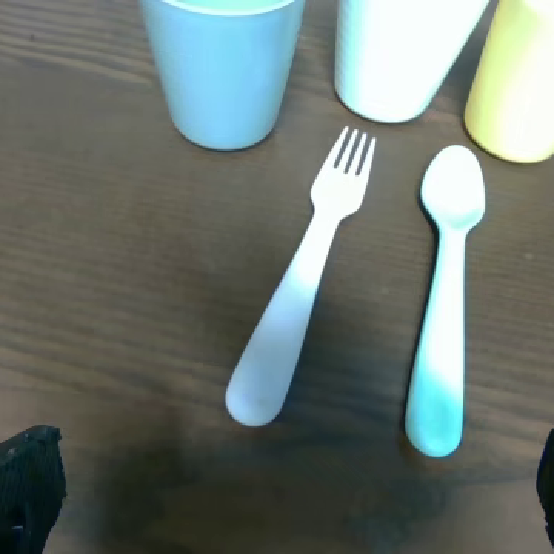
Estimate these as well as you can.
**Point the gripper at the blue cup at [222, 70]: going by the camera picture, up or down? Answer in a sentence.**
The answer is up.

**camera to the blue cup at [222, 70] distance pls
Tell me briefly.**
20.9 cm or so.

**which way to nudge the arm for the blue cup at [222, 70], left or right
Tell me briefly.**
Easy: left.

